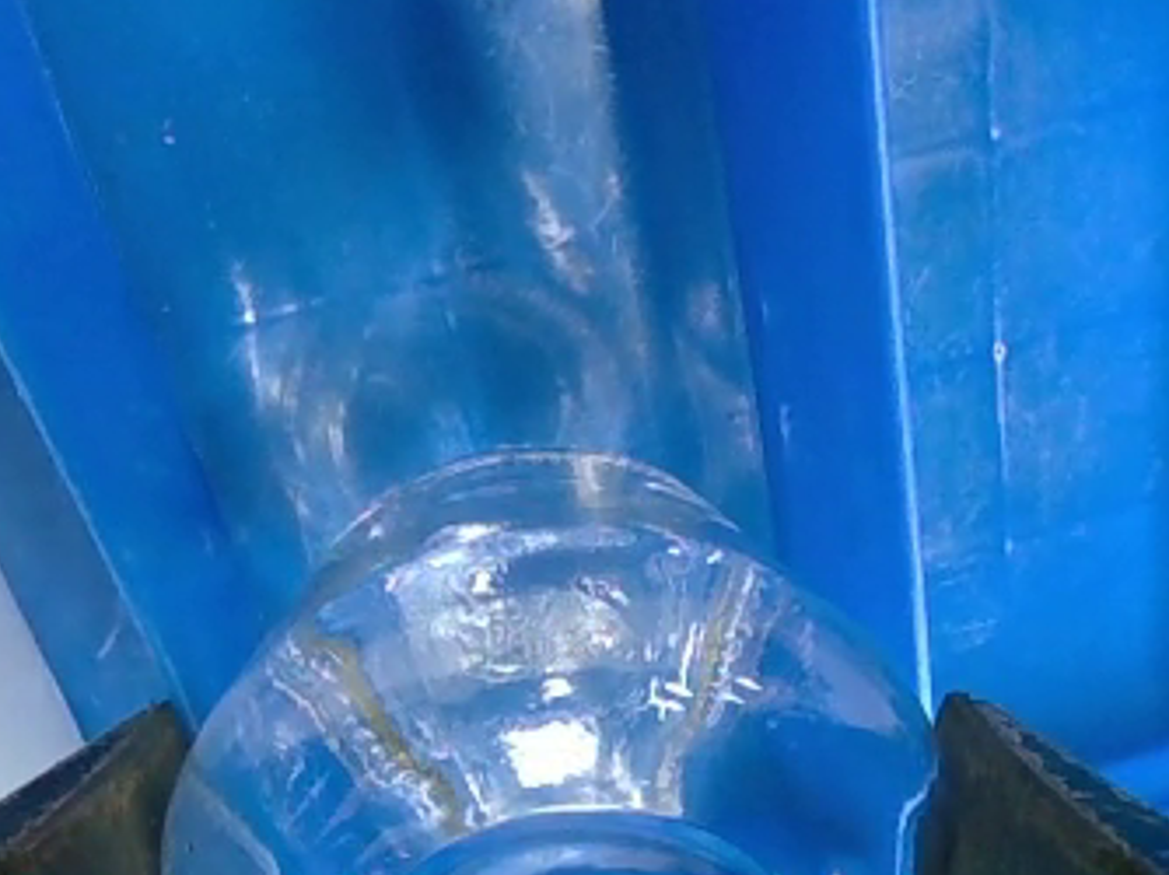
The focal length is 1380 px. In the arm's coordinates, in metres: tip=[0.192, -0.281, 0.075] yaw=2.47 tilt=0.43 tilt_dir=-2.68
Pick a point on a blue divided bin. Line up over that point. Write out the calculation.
Blue divided bin: at (1153, 117)
Where the gripper would land: (571, 739)
Gap right in the picture ≈ 0.096 m
Gap up in the picture ≈ 0.052 m
Picture right, in the arm's axes = (cos(yaw), sin(yaw)) = (cos(2.47), sin(2.47)) = (-0.783, 0.622)
Picture up, in the arm's axes = (-sin(yaw), cos(yaw)) = (-0.622, -0.783)
Move = gap right · picture right + gap up · picture up = 0.096 · (-0.783, 0.622) + 0.052 · (-0.622, -0.783) = (-0.108, 0.019) m
New position = tip + move = (0.192, -0.281) + (-0.108, 0.019) = (0.084, -0.262) m
Distance to move = √((-0.108)² + 0.019²) = 0.110 m
Already lined up (within 0.02 m)? 0.110 ≥ 0.02, so no
